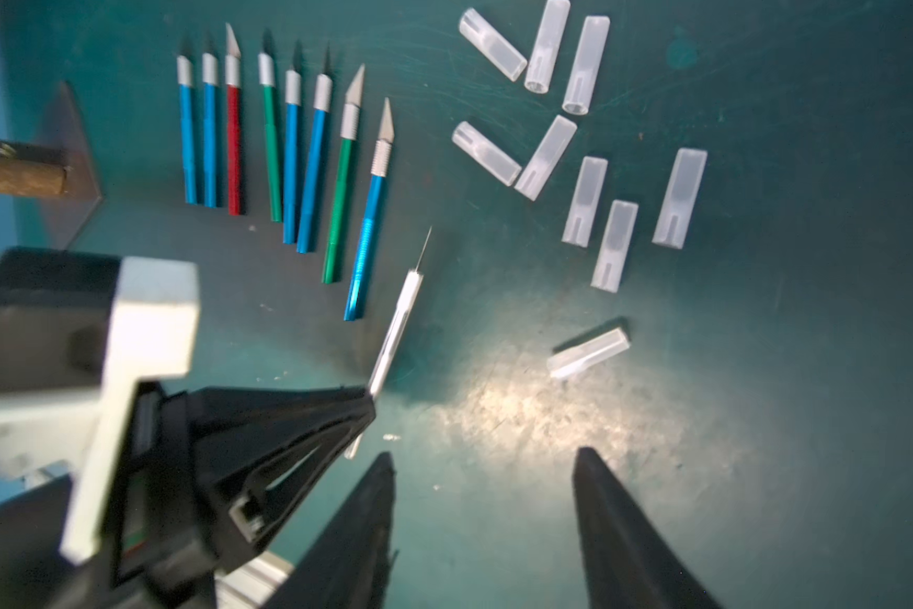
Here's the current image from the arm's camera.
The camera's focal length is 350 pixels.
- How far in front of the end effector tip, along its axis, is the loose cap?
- 8.6 centimeters.
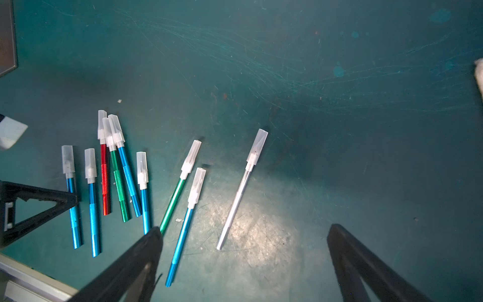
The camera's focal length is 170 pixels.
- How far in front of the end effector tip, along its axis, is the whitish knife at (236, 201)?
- 9.5 centimeters.
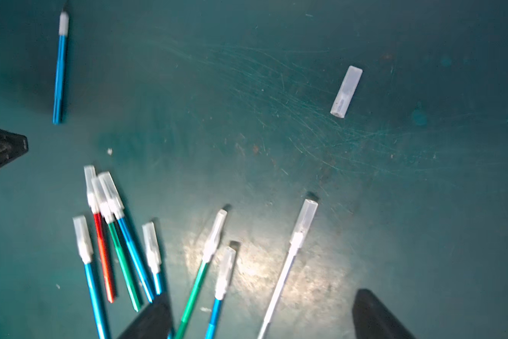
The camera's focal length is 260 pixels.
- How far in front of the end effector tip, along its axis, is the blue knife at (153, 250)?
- 13.9 centimeters.
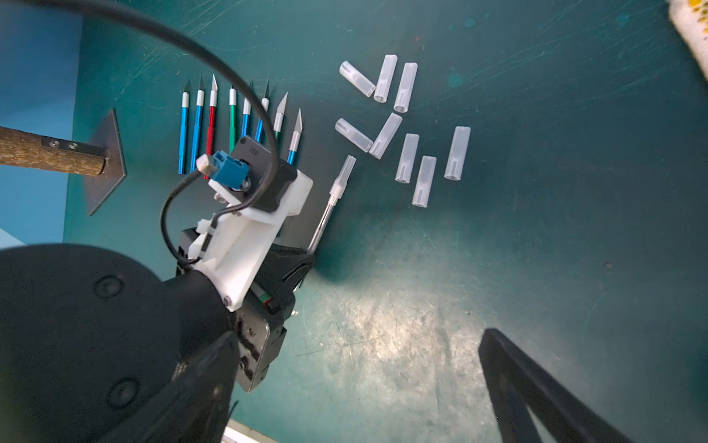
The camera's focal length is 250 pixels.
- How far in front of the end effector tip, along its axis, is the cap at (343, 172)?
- 17.5 centimeters.
